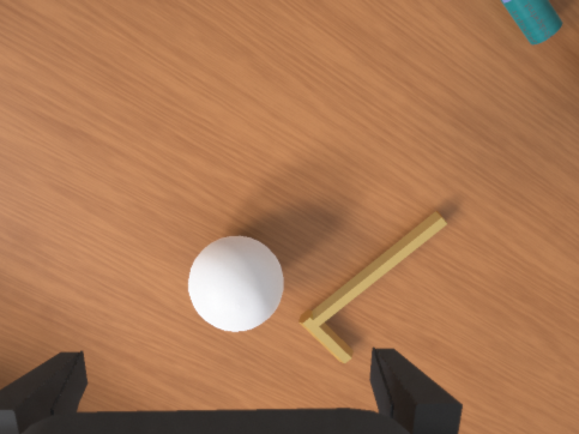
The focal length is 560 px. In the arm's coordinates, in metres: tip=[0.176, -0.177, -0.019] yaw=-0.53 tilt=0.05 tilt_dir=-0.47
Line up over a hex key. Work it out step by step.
Hex key: pixel (361, 283)
Where the gripper would land: (229, 266)
Offset right in the image ≈ 0.063 m
Offset up in the image ≈ -0.024 m
Image right, in the arm's axes = (cos(yaw), sin(yaw)) = (cos(-0.53), sin(-0.53)) = (0.863, -0.506)
Image up, in the arm's axes = (-sin(yaw), cos(yaw)) = (0.506, 0.863)
Move = offset right × image right + offset up × image up = 0.063 × (0.863, -0.506) + (-0.024) × (0.506, 0.863) = (0.042, -0.053) m
New position = tip + move = (0.176, -0.177) + (0.042, -0.053) = (0.218, -0.230) m
Distance to move = √(0.042² + (-0.053)²) = 0.068 m
Lined up before the move (within 0.02 m)? 0.068 ≥ 0.02, so no
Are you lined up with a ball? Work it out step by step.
Ball: pixel (236, 283)
Where the gripper would land: (229, 266)
Offset right in the image ≈ 0.002 m
Offset up in the image ≈ -0.006 m
Image right, in the arm's axes = (cos(yaw), sin(yaw)) = (cos(-0.53), sin(-0.53)) = (0.863, -0.506)
Image up, in the arm's axes = (-sin(yaw), cos(yaw)) = (0.506, 0.863)
Move = offset right × image right + offset up × image up = 0.002 × (0.863, -0.506) + (-0.006) × (0.506, 0.863) = (-0.001, -0.006) m
New position = tip + move = (0.176, -0.177) + (-0.001, -0.006) = (0.175, -0.183) m
Distance to move = √((-0.001)² + (-0.006)²) = 0.006 m
Lined up (within 0.02 m)? 0.006 < 0.02, so yes
